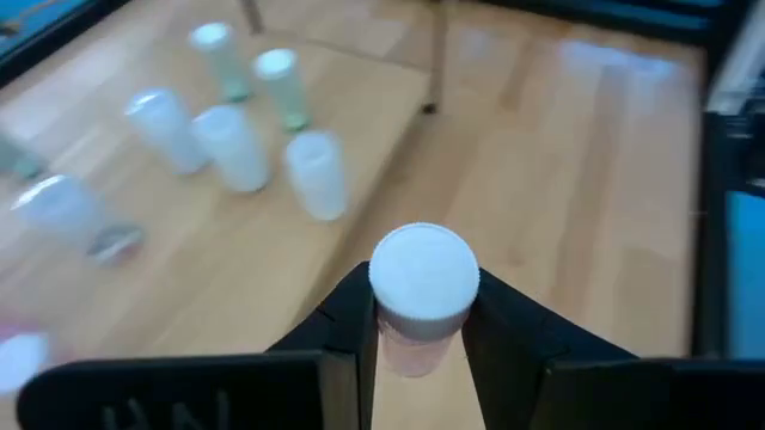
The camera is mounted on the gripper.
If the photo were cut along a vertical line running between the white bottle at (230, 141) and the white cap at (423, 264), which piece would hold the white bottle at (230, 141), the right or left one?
left
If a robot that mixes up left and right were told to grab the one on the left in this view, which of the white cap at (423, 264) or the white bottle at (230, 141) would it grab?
the white cap
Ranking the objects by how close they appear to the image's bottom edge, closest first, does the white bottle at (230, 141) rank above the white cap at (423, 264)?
no
